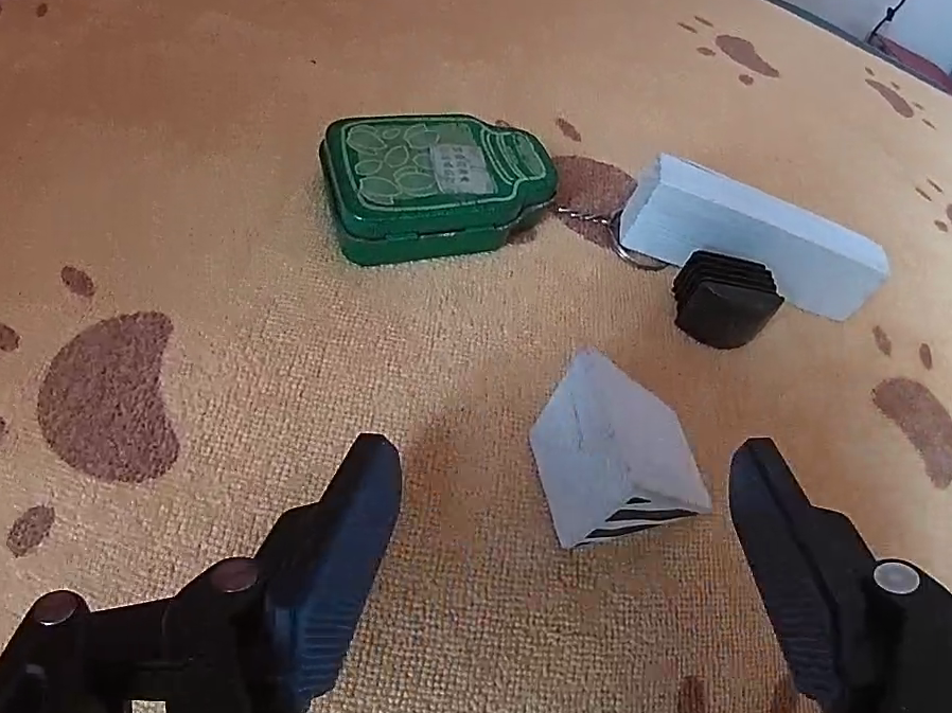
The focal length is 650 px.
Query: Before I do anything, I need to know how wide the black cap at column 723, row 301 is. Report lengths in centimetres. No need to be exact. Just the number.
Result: 3
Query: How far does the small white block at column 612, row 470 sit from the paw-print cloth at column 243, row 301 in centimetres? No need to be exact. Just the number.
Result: 10
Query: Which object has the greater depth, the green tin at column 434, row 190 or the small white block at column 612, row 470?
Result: green tin
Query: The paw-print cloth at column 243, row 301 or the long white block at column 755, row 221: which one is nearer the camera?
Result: paw-print cloth
